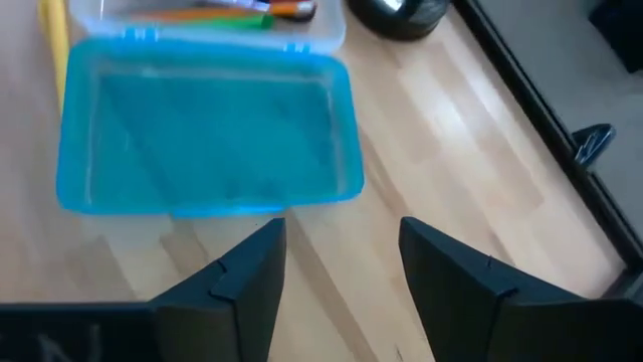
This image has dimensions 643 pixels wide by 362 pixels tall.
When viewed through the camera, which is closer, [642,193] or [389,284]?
[389,284]

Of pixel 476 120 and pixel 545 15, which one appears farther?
pixel 545 15

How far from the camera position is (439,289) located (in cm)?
8.2

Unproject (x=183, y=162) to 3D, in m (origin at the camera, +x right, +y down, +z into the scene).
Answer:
(-0.110, -0.015, 0.264)

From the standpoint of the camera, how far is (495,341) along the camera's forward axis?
0.201 ft

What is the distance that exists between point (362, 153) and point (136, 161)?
19.5 centimetres

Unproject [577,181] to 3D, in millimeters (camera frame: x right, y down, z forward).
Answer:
(307, 0, 386)

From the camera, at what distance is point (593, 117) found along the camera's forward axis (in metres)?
0.418

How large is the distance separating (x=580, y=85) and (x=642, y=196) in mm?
155

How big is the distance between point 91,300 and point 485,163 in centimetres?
38.0

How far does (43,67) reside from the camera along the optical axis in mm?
254

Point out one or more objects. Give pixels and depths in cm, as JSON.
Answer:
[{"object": "turquoise lid", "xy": [206, 127], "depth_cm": 27.7}]

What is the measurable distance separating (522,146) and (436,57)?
0.146 meters

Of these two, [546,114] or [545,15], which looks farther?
[545,15]

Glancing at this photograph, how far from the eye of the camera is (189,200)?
257 mm

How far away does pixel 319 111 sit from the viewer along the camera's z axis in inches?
12.29

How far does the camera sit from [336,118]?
30.9 centimetres

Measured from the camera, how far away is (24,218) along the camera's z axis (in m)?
0.225
